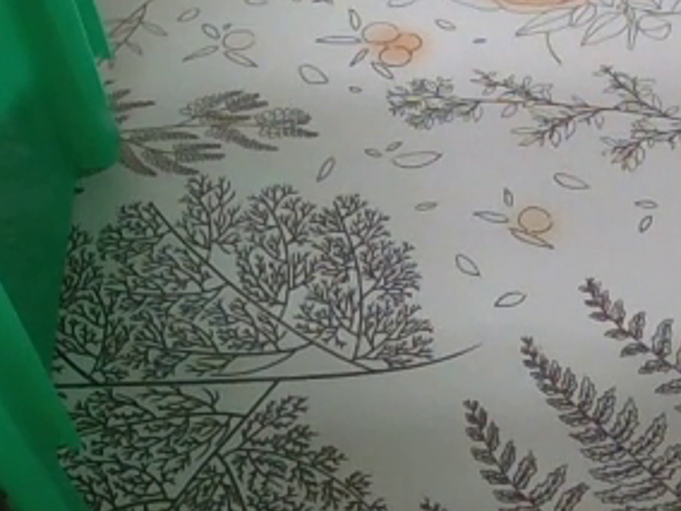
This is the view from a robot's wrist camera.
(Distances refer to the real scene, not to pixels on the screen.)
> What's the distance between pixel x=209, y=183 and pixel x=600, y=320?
3.7 in
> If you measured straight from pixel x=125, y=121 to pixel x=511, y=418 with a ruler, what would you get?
4.7 in
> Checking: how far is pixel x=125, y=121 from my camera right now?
9.2 in
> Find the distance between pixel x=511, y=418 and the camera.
7.0 in
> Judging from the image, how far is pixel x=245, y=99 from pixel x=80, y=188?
1.7 in
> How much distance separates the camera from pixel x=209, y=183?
8.6 in
